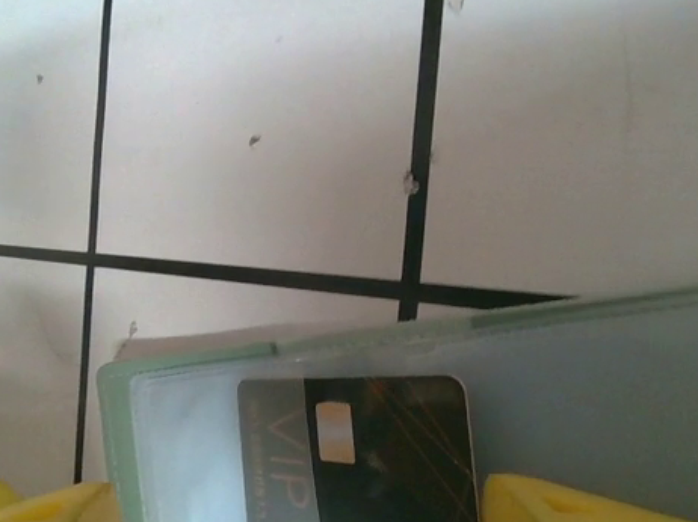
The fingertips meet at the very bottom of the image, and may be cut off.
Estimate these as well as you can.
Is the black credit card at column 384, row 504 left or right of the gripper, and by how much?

Right 0.7 inches

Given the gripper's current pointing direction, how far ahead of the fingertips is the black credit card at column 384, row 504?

0.6 inches

